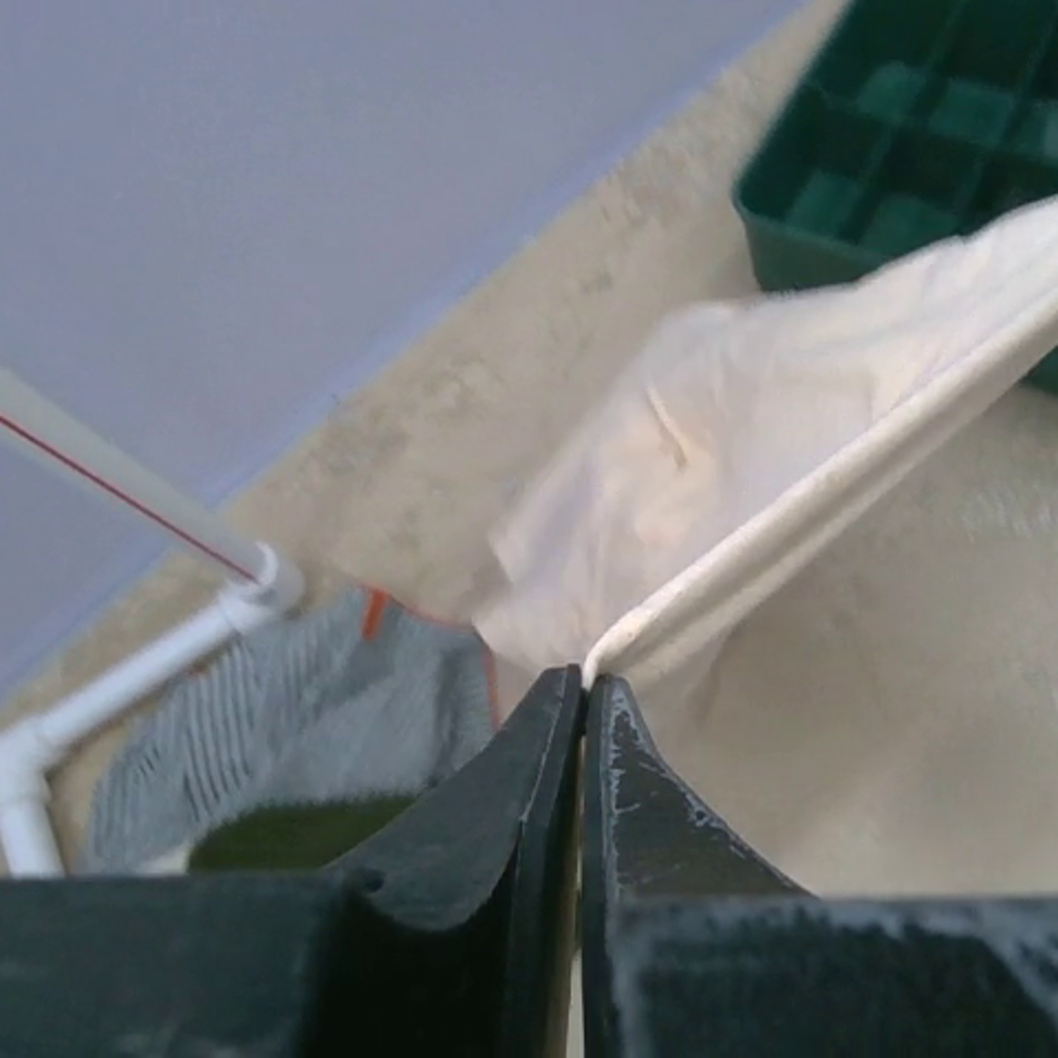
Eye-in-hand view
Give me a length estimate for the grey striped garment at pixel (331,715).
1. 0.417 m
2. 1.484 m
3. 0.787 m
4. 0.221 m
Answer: 4.
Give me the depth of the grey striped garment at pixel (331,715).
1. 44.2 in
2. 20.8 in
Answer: 2.
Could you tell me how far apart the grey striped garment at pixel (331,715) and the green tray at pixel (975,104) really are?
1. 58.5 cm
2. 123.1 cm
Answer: 1.
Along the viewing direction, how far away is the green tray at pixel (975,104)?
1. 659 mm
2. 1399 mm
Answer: 1.
